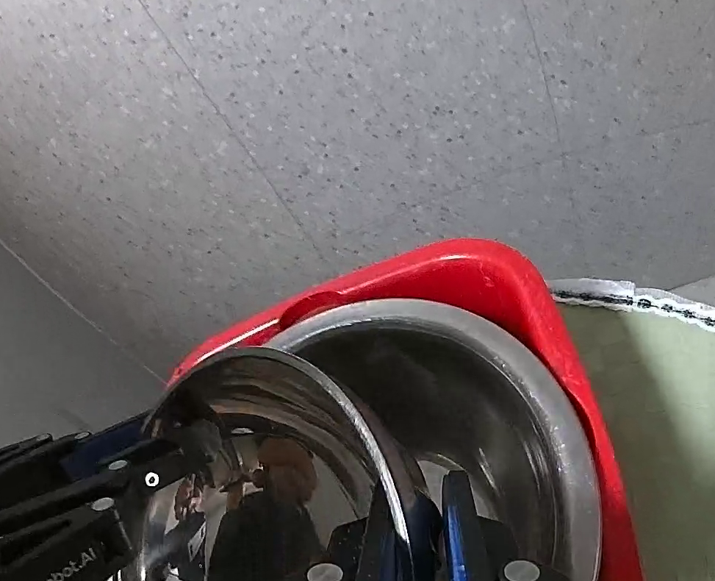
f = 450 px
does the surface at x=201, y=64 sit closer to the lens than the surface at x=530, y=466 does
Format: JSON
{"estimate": false}

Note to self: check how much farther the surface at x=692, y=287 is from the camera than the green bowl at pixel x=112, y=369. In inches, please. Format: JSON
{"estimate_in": null}

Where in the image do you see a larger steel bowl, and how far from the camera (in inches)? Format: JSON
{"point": [500, 415], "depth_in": 5.8}

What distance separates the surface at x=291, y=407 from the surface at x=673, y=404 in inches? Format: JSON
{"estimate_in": 7.1}

